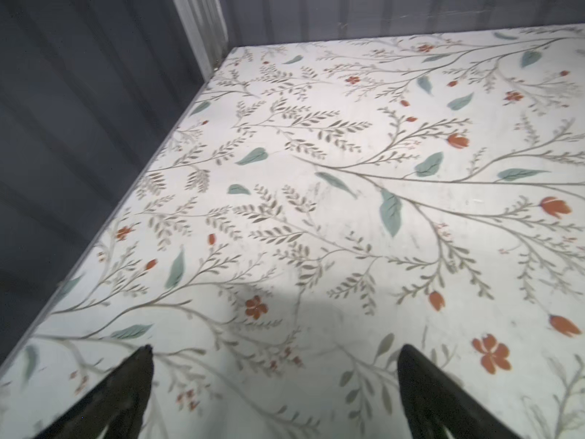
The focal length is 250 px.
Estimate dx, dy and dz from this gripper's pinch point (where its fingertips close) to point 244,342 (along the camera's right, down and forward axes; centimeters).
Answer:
(-2.2, 1.9, 5.4)

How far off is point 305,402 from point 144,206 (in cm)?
19.6

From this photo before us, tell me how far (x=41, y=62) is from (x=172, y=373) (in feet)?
0.89

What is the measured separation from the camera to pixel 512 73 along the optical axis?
24.8 cm

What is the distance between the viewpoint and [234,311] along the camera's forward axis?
15.8cm

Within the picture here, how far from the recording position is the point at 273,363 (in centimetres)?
14.0

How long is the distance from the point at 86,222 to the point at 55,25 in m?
0.18

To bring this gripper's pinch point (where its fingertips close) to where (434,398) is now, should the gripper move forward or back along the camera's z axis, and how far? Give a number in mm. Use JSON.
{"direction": "back", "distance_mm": 18}

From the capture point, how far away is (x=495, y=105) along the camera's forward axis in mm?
229

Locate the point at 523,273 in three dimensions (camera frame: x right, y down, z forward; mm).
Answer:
(132, 29, 152)

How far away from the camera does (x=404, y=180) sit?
198 mm

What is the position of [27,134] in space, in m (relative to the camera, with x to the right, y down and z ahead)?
(-0.235, -0.071, 0.200)

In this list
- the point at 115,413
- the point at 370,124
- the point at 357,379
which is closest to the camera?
the point at 115,413

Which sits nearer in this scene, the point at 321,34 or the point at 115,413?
the point at 115,413

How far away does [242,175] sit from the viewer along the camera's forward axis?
8.76 inches

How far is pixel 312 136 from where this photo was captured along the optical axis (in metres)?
0.24

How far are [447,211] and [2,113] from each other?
1.153 ft

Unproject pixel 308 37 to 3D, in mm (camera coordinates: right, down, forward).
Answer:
(22, -262, 384)

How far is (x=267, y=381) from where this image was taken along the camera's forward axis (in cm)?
13.5

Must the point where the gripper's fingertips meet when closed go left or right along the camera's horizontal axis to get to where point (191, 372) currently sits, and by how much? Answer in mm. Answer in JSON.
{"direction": "left", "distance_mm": 52}

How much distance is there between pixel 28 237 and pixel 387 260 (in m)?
0.31

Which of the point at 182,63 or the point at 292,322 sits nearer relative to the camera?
the point at 292,322

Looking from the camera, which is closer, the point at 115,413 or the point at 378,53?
the point at 115,413

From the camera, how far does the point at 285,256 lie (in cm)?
17.5

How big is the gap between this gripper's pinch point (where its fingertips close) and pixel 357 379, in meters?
0.06

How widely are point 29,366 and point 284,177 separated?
22.2cm

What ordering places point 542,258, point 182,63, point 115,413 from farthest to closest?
point 182,63
point 542,258
point 115,413
